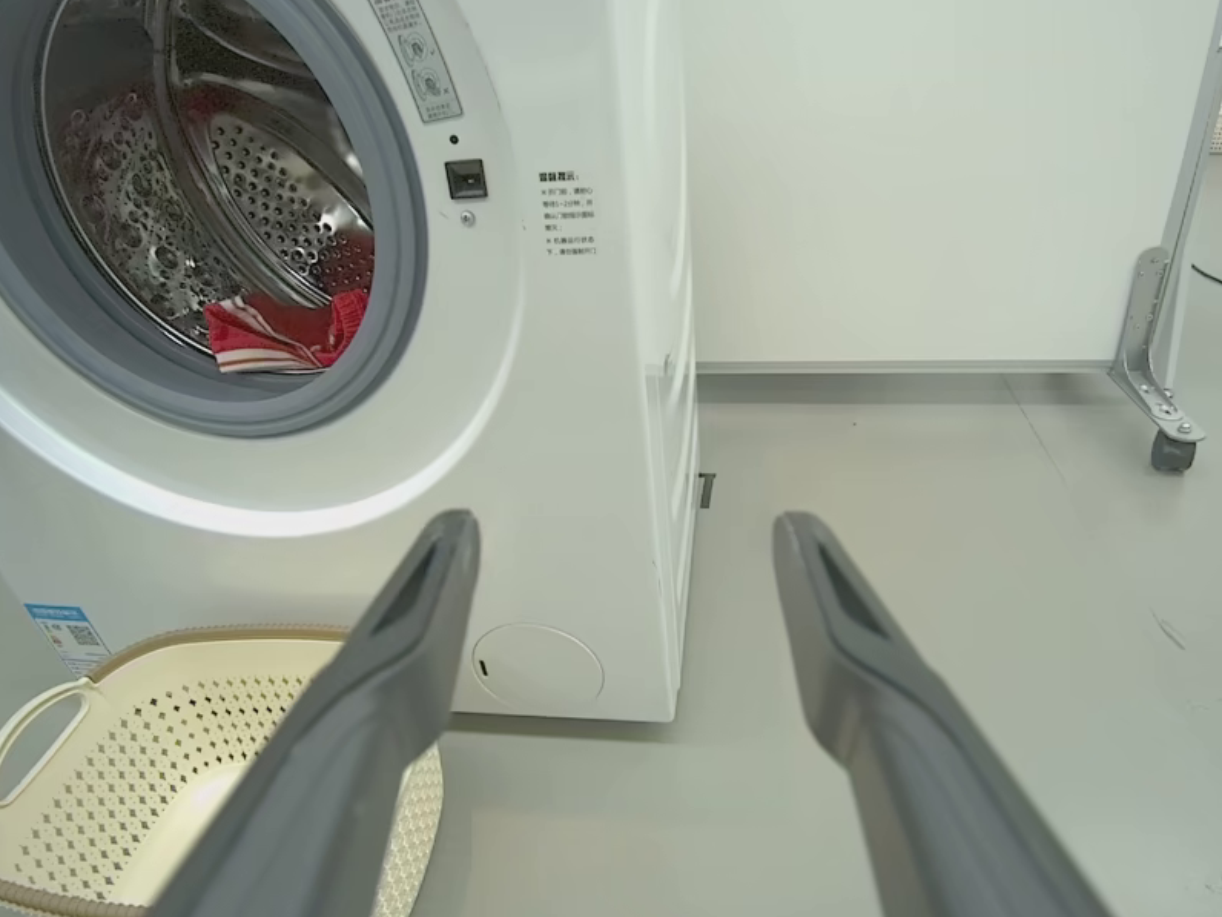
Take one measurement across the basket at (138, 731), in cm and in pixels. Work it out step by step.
Actual size ≈ 22.5 cm
Endpoints: (10, 908), (211, 631)
Apparent size = √((211 - 10)² + (908 - 631)²) = 342 px
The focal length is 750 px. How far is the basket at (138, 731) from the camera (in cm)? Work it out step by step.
Depth = focal length × actual size / apparent size = 750 × 22.5 / 342 = 49.3 cm
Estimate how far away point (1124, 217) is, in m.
0.87
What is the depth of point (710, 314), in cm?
101.7
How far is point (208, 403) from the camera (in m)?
0.52
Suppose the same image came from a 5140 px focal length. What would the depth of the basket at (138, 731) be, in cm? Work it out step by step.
Depth = focal length × actual size / apparent size = 5140 × 22.5 / 342 = 338.2 cm
